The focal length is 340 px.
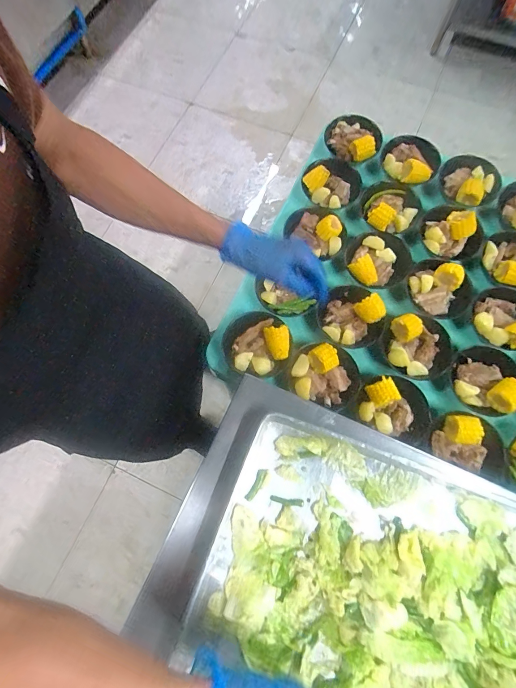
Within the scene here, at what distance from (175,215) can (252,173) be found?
136.1 cm

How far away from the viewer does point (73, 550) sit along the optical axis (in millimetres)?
1249

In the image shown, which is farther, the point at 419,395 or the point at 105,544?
the point at 105,544

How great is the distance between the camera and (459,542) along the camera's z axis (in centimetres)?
50.3

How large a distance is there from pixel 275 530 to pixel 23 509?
1.237 m

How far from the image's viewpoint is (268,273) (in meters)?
0.477

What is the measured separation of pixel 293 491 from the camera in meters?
0.536

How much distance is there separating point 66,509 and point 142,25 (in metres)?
2.232

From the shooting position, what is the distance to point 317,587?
494mm

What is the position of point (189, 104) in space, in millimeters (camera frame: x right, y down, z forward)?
(-340, -1188, 1706)

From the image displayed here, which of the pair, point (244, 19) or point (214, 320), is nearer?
point (214, 320)

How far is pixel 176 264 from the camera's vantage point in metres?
1.517

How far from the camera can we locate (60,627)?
34.3cm

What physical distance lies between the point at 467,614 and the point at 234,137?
1.879m

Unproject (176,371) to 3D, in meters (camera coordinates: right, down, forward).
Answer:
(-0.181, 0.062, 0.764)

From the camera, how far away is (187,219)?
1.488ft

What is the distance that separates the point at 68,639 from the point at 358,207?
0.874 metres

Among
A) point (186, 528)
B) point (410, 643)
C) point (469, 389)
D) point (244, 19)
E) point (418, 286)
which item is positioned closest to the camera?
point (410, 643)

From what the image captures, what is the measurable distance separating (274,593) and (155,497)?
37.77 inches

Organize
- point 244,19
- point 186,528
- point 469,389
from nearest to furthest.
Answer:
point 186,528 → point 469,389 → point 244,19

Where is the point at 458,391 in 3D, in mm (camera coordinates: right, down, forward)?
(398, 94, 682)

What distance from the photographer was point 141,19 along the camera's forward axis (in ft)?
5.556

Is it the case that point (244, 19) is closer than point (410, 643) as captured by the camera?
No
